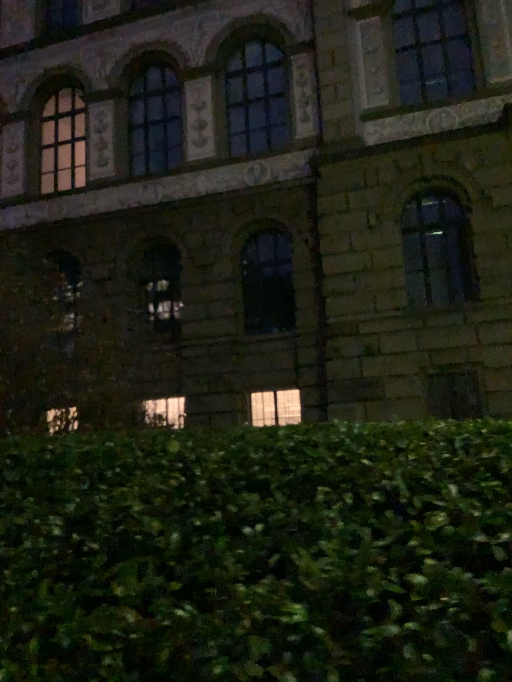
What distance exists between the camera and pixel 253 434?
244cm

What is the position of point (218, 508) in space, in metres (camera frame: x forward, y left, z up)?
(1.78, 0.11, -0.54)

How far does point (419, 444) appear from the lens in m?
2.02

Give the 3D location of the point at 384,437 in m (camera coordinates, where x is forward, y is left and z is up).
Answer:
(2.15, -0.48, -0.39)

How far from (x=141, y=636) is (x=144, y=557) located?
0.28 meters

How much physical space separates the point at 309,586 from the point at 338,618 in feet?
0.31

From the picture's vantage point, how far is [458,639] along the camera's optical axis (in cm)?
122

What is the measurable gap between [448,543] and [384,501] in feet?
1.04

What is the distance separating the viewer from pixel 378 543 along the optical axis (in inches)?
58.9

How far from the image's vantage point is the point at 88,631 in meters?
1.40

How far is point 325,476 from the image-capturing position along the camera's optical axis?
1.90 m

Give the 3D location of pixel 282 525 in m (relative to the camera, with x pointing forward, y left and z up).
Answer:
(1.67, -0.08, -0.56)

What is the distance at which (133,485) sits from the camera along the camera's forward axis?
1908 mm

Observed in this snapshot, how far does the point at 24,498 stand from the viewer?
6.56ft

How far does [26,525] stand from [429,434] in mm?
1428

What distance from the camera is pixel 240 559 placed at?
1.56 meters

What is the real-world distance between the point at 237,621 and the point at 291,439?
3.19 feet
